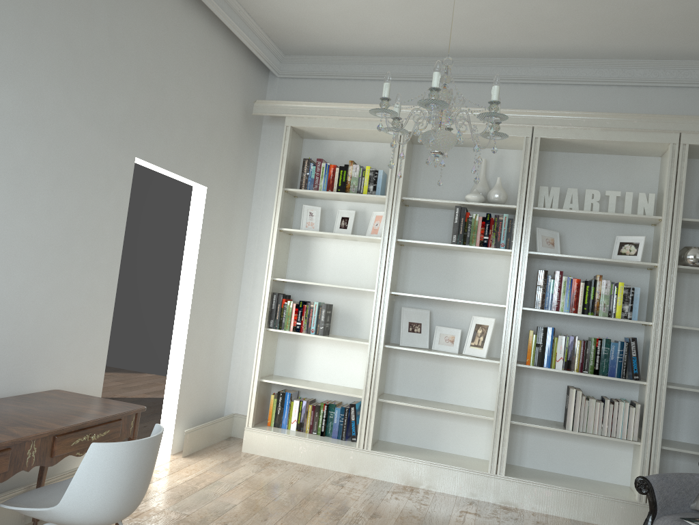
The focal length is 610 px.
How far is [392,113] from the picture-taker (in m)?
2.54

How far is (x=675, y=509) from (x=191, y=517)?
258cm

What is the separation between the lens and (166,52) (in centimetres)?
389

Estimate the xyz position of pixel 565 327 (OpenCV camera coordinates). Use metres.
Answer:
(1.64, 0.50, 4.60)

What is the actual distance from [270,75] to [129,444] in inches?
157

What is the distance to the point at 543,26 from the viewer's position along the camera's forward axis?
4206 millimetres

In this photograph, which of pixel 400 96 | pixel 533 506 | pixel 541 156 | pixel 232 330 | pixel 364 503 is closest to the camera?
pixel 400 96

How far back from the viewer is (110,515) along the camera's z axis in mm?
2173

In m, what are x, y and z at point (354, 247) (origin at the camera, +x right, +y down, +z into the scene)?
(0.04, -0.13, 5.08)

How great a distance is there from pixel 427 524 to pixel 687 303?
247 centimetres

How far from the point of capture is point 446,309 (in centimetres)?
484

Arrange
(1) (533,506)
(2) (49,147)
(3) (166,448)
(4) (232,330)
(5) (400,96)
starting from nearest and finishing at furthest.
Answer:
(5) (400,96) < (2) (49,147) < (1) (533,506) < (3) (166,448) < (4) (232,330)

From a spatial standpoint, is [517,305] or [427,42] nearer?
[517,305]

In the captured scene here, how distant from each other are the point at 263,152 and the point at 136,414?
3.00m

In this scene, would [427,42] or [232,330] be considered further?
[232,330]

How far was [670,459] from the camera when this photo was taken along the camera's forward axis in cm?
434

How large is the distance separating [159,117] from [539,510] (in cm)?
367

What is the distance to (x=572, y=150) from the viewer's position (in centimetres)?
464

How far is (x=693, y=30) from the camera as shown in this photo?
4012mm

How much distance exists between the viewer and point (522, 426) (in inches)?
182

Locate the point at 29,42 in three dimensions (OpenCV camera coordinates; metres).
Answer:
(-1.50, -1.03, 2.84)

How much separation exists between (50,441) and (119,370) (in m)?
5.86
